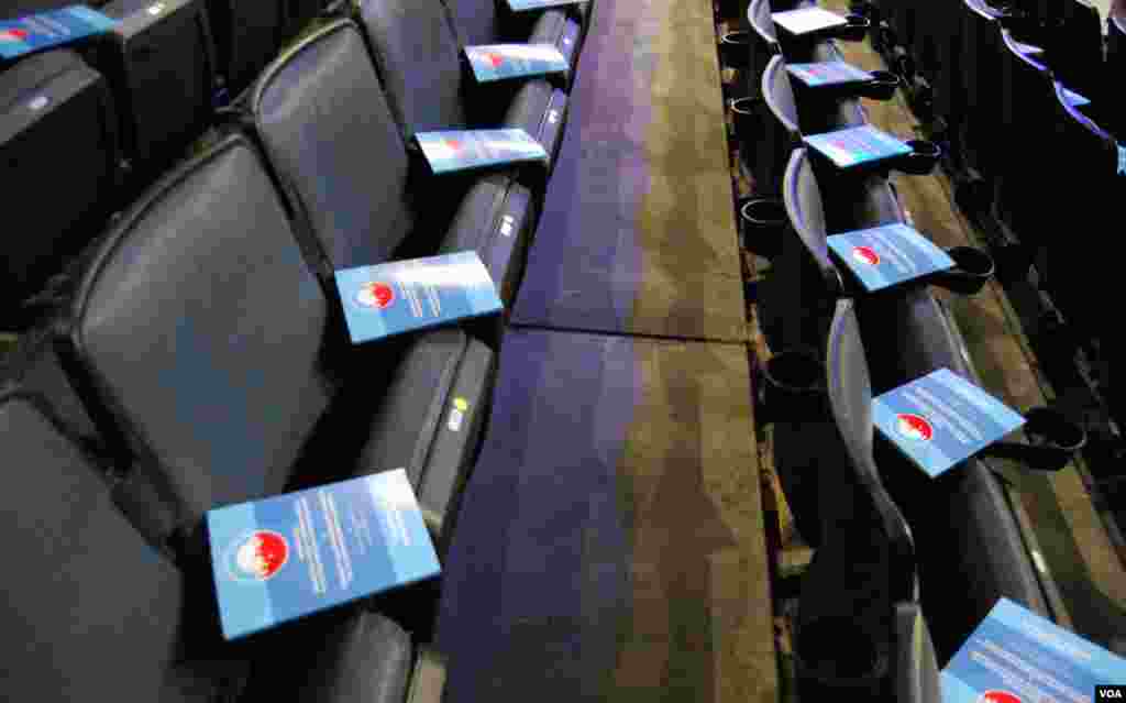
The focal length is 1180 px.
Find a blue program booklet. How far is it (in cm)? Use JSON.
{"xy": [316, 550], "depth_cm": 120.6}
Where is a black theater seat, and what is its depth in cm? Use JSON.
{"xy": [253, 358], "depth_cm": 135.2}
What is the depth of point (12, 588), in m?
1.013
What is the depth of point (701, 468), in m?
1.913
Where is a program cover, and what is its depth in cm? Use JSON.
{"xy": [415, 294], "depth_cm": 154.9}
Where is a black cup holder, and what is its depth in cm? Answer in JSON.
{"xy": [1042, 440], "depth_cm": 155.5}
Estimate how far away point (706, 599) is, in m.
1.688
